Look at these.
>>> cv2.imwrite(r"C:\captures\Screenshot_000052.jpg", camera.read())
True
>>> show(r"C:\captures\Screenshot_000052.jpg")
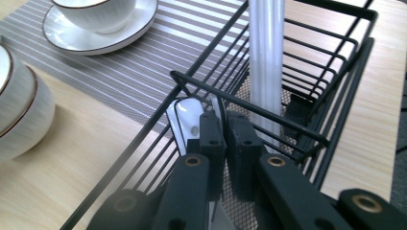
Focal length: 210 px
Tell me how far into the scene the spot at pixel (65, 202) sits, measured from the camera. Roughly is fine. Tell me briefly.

The spot at pixel (65, 202) sits about 22 centimeters away.

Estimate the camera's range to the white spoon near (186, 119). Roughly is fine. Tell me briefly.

Somewhere near 11 centimeters.

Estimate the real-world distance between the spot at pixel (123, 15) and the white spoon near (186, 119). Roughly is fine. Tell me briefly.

It's about 26 centimeters.

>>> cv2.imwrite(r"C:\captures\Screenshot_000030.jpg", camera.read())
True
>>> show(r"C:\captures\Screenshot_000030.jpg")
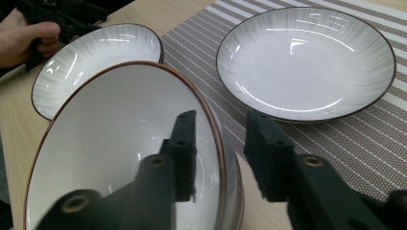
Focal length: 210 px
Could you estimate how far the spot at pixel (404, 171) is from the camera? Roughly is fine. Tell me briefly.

Maybe 18 centimeters.

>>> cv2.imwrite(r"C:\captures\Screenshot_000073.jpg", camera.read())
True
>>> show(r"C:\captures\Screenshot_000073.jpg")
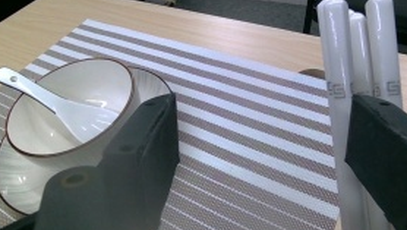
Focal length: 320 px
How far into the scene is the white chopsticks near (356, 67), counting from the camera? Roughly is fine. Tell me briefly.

Depth: 9 centimeters.

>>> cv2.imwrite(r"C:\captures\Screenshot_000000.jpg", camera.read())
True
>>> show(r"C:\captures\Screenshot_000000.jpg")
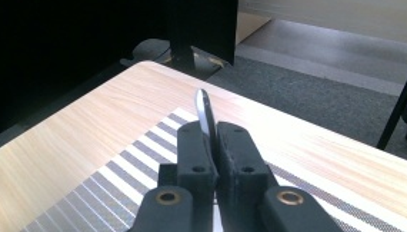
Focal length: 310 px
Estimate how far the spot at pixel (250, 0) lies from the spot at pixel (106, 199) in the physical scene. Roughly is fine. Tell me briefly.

They're about 153 centimeters apart.

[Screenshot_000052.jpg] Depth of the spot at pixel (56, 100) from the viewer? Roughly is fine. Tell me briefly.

I'd estimate 28 centimeters.

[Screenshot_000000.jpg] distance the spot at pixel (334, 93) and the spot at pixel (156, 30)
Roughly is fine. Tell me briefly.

About 95 centimeters apart.

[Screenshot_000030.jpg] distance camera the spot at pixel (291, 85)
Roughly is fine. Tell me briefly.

The depth is 24 centimeters.

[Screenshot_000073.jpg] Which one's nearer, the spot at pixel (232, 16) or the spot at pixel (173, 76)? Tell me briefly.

The spot at pixel (173, 76) is closer to the camera.

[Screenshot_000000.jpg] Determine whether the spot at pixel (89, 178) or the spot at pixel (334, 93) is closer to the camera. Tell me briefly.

The spot at pixel (89, 178) is in front.

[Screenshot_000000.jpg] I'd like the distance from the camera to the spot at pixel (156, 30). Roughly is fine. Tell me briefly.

Looks like 168 centimeters.

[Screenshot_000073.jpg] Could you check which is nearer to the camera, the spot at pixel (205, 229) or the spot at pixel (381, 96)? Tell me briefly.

I'd say the spot at pixel (381, 96).

